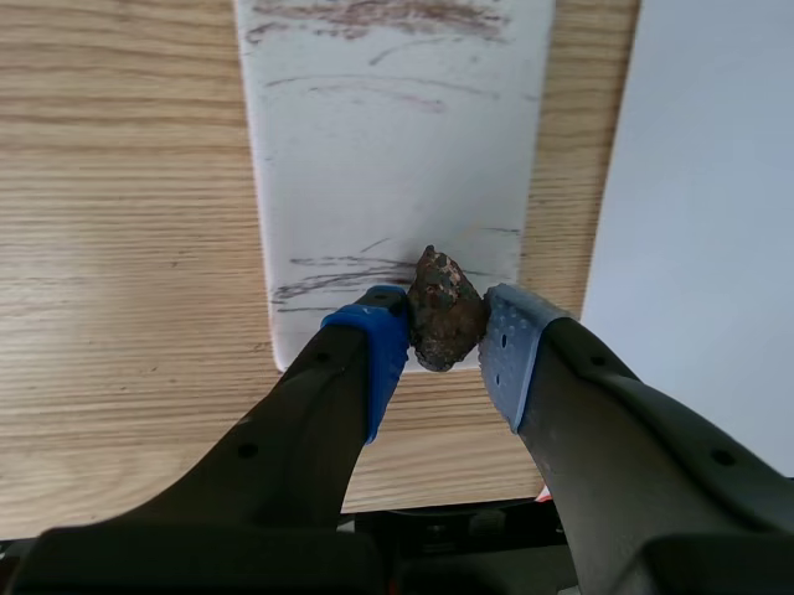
Q: How wide is the brown mineral, so I know how far to open the claw? Answer in mm. Reply in plain English.
A: About 20 millimetres, judging by the image.
Q: How far into the scene is the brown mineral, counting from the camera? Answer in mm. Reply in plain English.
A: That's 125 millimetres.
Q: In this picture, how far from the camera is the white plate? Answer in mm. Reply in plain English.
A: About 98 millimetres.
